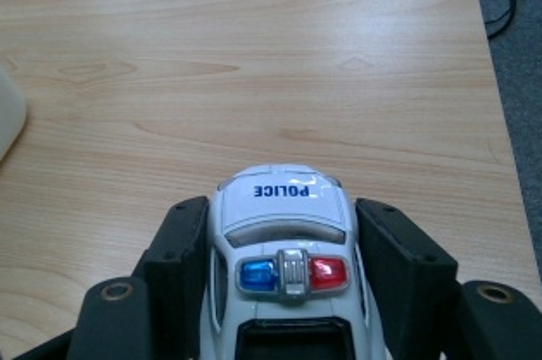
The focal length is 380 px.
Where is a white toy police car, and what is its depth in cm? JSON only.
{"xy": [292, 343], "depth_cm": 7.7}
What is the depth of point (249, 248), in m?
0.082
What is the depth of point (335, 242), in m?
0.085
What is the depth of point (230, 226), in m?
0.086
